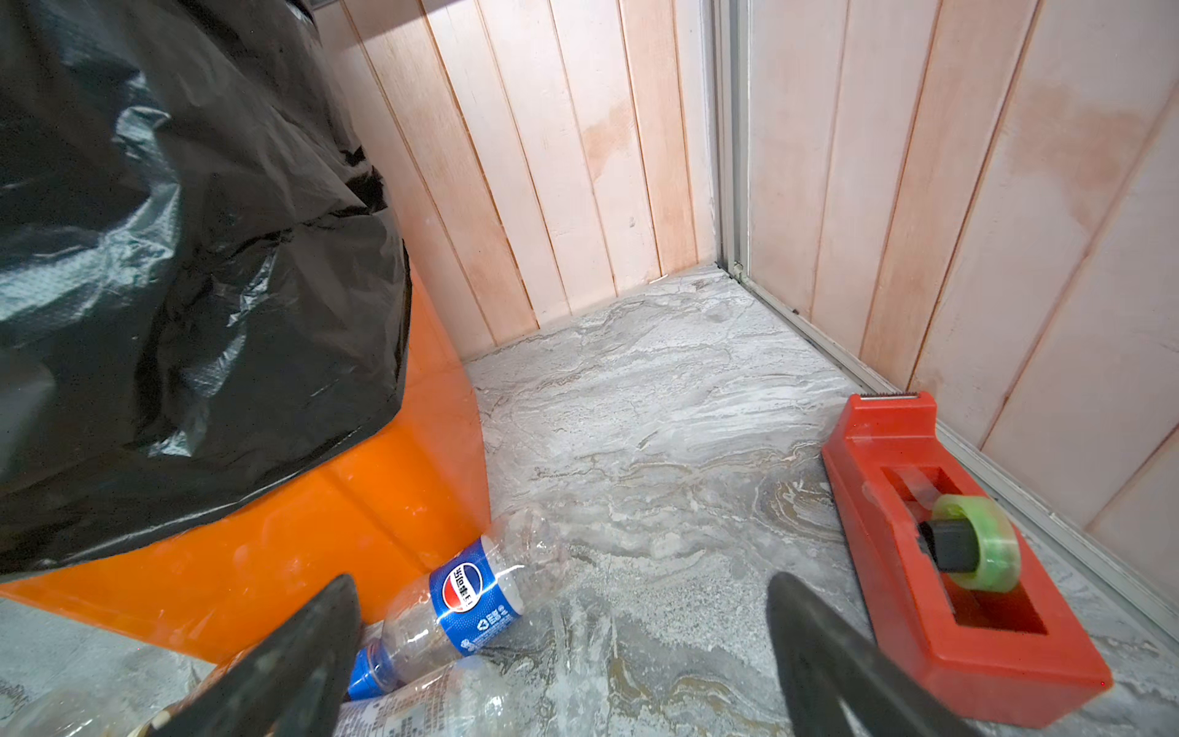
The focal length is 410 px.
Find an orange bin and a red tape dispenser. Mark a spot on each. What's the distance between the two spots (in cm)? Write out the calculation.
Orange bin: at (378, 515), depth ~ 26.0 cm
Red tape dispenser: at (886, 459), depth ~ 25.0 cm
Offset across the image ~ 31.6 cm
Depth offset = 26.0 - 25.0 = 1.0 cm
Distance = sqrt(offset across the image**2 + depth offset**2) = sqrt(31.6**2 + 1.0**2) = 31.6 cm
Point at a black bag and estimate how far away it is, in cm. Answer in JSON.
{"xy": [206, 265], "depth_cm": 15.4}
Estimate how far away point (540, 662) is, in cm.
27.2
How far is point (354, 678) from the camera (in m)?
0.26
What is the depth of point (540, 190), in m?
0.50
